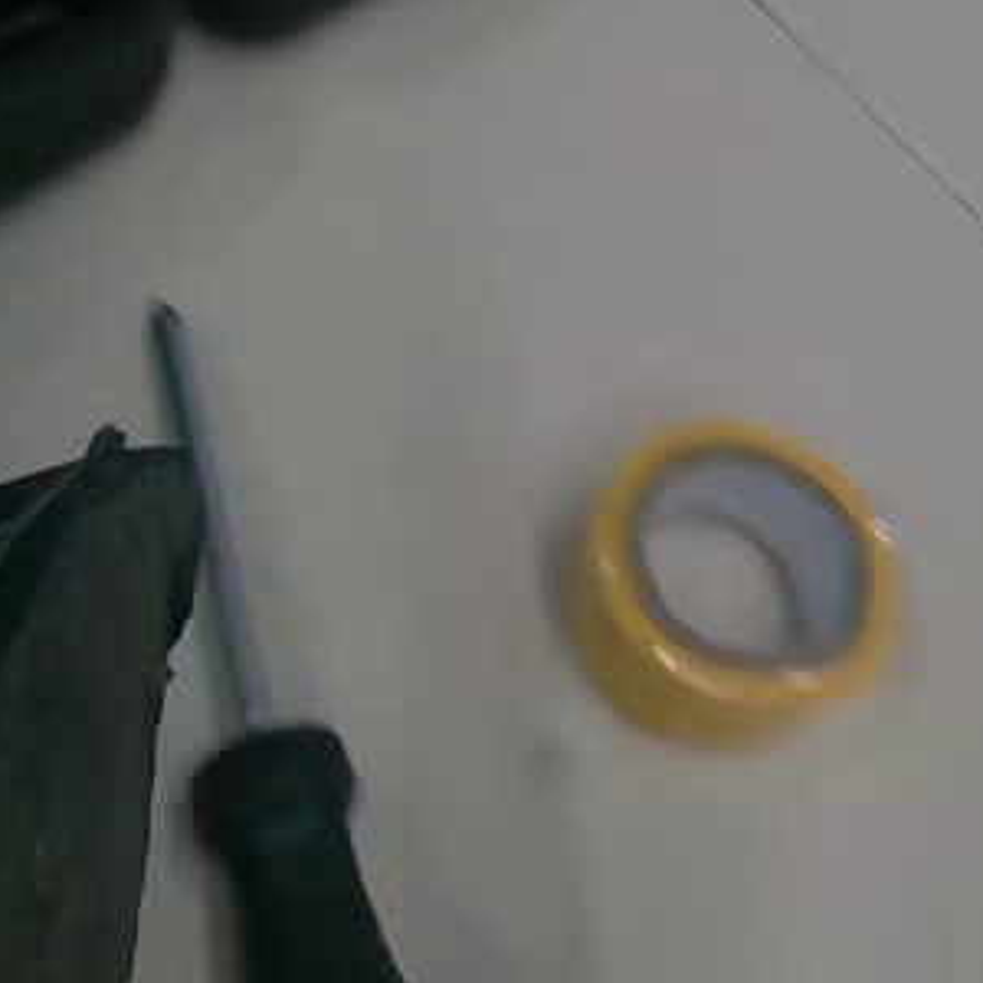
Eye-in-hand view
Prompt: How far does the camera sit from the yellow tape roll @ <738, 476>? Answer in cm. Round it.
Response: Approximately 20cm.

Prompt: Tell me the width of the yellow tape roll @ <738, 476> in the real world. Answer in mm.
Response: Looks like 46mm.

